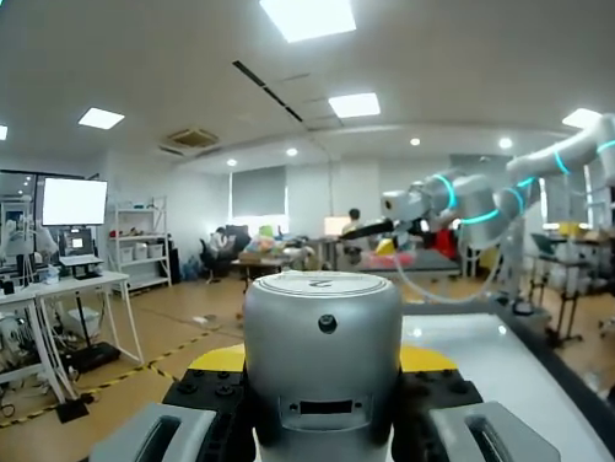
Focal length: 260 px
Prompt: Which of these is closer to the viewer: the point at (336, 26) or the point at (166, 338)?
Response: point at (336, 26)

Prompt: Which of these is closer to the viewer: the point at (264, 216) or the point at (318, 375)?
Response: point at (318, 375)

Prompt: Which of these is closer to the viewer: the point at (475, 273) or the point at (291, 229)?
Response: point at (475, 273)

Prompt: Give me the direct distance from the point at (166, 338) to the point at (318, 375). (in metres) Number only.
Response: 2.7

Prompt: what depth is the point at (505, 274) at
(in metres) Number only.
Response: 1.8

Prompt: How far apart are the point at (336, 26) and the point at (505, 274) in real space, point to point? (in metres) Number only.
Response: 2.5

